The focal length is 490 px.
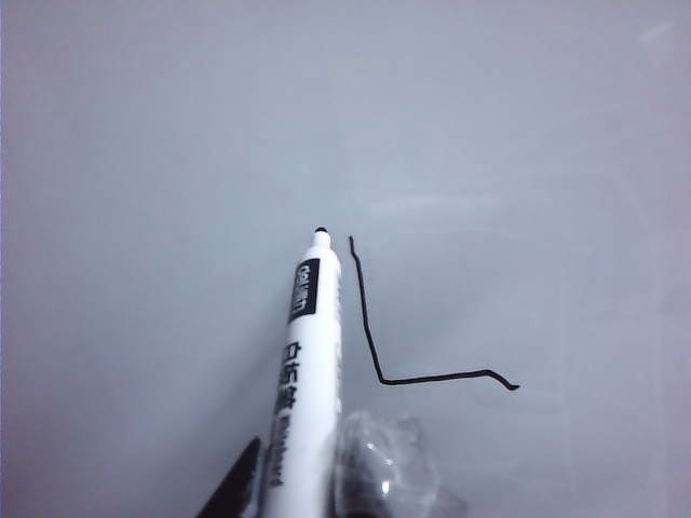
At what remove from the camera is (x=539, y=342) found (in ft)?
0.565

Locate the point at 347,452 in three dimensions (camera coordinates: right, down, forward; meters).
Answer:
(-0.001, 0.035, 0.088)

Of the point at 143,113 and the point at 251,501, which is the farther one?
the point at 143,113

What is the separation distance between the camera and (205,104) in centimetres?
19.1

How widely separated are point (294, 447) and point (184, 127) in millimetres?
146

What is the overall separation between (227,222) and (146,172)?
0.041 metres

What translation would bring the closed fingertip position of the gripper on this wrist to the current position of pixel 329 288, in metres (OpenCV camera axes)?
(0.003, -0.029, 0.036)

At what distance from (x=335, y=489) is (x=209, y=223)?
0.139 metres

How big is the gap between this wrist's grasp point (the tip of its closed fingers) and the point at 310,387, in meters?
0.013

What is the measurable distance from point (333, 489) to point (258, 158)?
0.441 ft

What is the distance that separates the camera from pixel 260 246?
0.195 meters

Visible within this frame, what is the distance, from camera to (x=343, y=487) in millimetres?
81

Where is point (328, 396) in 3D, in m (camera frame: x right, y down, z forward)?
(-0.005, 0.029, 0.104)

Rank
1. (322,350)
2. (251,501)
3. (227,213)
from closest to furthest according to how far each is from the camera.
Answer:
(251,501) → (322,350) → (227,213)

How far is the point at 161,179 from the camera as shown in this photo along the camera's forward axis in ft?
0.660

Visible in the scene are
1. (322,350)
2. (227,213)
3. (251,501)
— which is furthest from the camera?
(227,213)

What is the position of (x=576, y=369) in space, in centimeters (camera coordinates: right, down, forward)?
(7.8, 3.9, 17.1)

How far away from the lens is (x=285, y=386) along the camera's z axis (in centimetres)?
10.6

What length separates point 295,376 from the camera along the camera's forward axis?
108 millimetres

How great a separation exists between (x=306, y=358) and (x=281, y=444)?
22mm

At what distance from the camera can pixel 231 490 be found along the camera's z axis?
3.22 inches

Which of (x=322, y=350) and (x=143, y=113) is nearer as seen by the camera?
(x=322, y=350)

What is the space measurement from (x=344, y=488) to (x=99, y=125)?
0.187 metres

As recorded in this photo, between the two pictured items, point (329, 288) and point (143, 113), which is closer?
point (329, 288)

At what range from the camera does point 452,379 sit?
182mm
